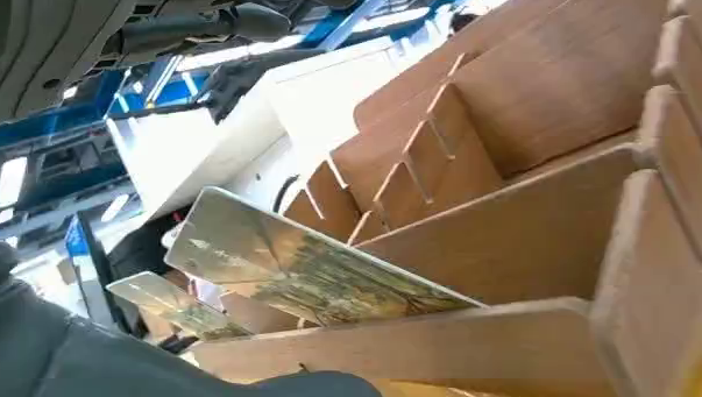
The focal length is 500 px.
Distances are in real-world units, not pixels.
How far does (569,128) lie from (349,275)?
138 mm

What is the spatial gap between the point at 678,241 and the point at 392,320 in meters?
0.06

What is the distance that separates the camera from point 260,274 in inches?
4.27

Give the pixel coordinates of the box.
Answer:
[548, 232]

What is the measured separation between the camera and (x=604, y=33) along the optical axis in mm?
175

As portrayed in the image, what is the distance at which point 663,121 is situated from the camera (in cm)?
8.8

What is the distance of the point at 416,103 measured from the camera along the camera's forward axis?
0.795ft

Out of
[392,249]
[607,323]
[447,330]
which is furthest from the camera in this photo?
[392,249]

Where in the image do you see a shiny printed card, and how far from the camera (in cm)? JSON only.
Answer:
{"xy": [304, 269], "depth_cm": 10.0}

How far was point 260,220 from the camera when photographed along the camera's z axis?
0.281 ft

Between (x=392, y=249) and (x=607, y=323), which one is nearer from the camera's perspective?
(x=607, y=323)

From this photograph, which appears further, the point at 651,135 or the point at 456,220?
the point at 456,220

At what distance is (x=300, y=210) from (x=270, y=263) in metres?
0.17

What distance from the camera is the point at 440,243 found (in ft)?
0.42

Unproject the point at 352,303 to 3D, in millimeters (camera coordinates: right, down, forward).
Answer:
(0, 23, 111)

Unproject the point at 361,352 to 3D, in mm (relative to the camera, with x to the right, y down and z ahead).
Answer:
(2, 36, 119)

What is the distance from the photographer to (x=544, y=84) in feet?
0.64

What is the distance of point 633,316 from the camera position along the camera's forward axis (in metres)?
0.07
